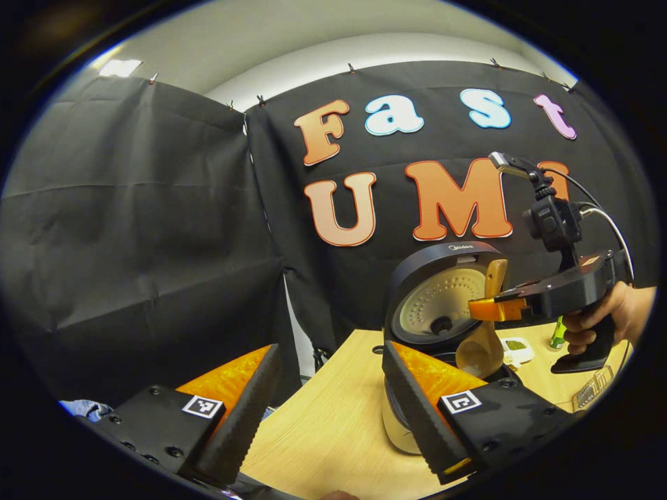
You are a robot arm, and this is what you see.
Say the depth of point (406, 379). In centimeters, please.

9.0 cm, roughly.

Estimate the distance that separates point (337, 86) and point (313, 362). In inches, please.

I get 69.0 in.

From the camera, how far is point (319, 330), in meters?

The camera is 1.139 m from point (319, 330).

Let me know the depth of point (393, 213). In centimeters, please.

Point (393, 213) sits about 77.8 cm away.

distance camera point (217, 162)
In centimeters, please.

It's roughly 79.6 cm from the lens.

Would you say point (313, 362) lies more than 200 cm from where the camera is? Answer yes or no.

No

